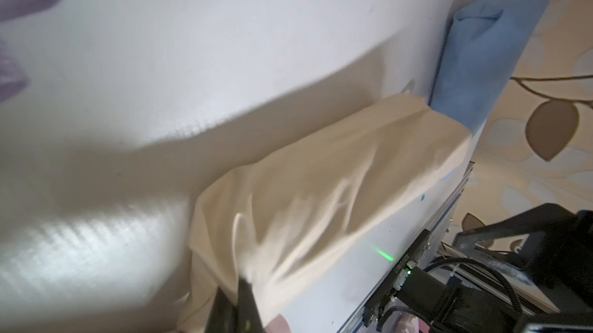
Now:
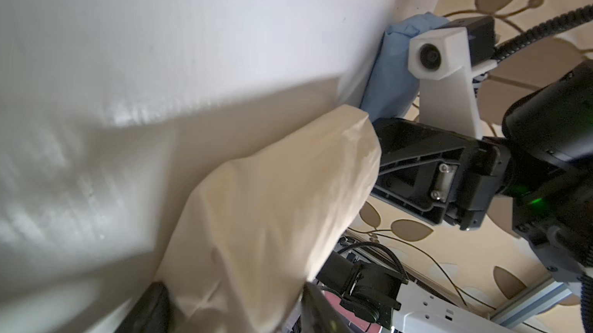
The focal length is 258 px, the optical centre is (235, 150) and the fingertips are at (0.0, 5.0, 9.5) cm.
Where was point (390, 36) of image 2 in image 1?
[460, 22]
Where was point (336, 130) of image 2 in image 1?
[371, 127]
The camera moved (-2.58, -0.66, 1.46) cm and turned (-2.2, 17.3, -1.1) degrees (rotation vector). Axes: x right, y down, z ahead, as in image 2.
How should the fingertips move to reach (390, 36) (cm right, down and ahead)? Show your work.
Match in image 1: (460, 22)
Lens distortion: small
With the camera's turn undone = (460, 22) rotated by (2.2, -17.3, 1.1) degrees = (353, 37)
Parallax in x = 353 - 390 = -37 px
Pixels from centre = 353 - 235 = 118 px
Depth = (focal length * move right - pixels from centre * move ahead) / parallax = (258 * (-2.58) - 118 * 1.46) / (-37) = (-665.64 - 172.28) / (-37) = -837.92 / (-37) = 22.6 cm
Right of the camera ≈ 13.6 cm
Down from the camera ≈ -9.4 cm
Offset = (right, down, depth) - fingertips = (13.6, -9.4, 22.6) - (0.0, 5.0, 9.5) = (13.6, -14.4, 13.1) cm
Between the fingers? no
